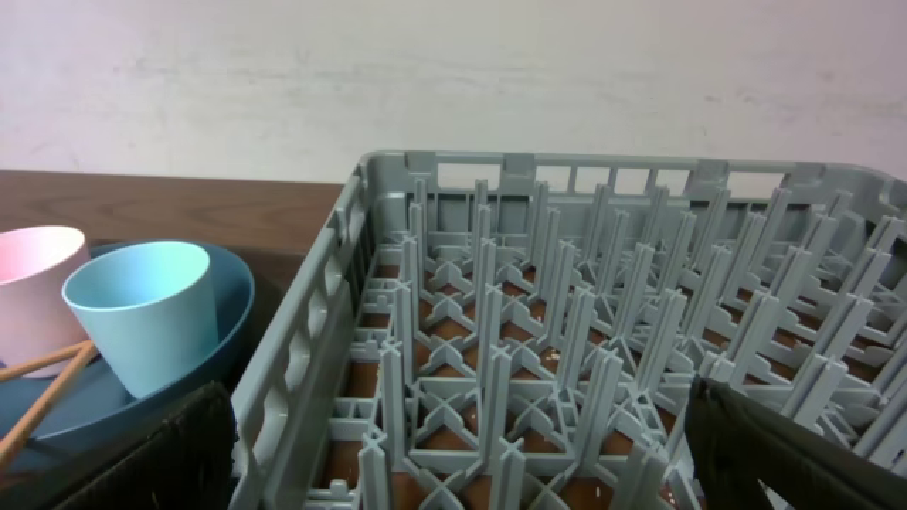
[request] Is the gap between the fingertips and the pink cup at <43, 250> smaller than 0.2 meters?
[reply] no
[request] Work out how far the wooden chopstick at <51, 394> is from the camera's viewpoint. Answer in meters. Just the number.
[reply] 0.236
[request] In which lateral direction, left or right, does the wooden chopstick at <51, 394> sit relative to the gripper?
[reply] left
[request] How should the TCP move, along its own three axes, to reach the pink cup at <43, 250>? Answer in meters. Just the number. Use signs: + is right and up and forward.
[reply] (-0.277, -0.055, 0.208)
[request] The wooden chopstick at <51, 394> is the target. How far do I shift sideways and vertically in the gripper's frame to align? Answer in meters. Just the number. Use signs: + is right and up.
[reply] (-0.206, -0.093)
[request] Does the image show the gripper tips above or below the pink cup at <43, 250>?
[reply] below
